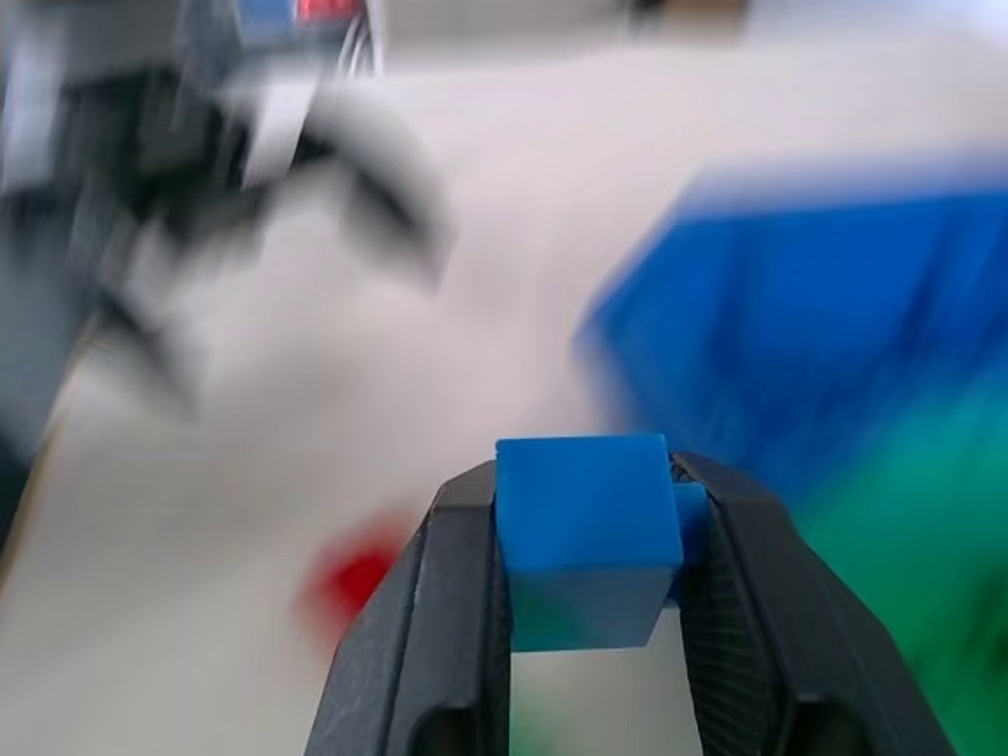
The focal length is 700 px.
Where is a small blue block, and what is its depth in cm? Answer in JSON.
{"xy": [589, 534], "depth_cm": 7.5}
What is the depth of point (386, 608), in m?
0.065
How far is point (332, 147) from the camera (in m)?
0.227
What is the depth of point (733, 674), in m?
0.067
